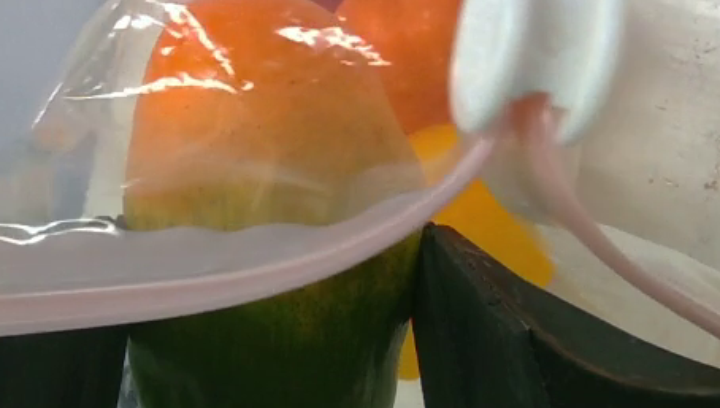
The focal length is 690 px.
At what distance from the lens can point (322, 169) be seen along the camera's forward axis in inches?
4.79

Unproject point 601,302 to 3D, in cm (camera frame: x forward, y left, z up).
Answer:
(27.6, -9.1, -3.7)

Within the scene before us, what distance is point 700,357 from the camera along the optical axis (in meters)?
0.25

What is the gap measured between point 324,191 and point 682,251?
18.1 cm

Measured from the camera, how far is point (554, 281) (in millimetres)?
288

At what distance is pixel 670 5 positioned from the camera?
25.8cm

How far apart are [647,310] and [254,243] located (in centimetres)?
19.3

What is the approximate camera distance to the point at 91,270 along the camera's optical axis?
108 millimetres

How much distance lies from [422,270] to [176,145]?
0.175 ft

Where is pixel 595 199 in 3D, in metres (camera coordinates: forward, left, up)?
(0.277, -0.090, 0.002)

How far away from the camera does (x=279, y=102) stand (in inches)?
4.77

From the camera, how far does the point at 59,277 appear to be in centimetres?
10.1

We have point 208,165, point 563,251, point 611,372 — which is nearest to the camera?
point 611,372

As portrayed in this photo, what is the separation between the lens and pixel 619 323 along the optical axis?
0.893 feet

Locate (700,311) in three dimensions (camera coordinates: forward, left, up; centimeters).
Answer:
(25.2, -11.6, -3.6)

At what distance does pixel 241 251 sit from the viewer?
0.384ft

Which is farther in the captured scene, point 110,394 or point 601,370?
point 110,394

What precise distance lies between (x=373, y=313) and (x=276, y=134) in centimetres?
3.8

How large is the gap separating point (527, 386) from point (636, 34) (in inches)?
8.61

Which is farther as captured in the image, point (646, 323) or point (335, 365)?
point (646, 323)

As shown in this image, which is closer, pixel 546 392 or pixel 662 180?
pixel 546 392

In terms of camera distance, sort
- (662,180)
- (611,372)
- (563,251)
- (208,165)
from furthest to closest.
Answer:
(563,251) > (662,180) > (208,165) > (611,372)
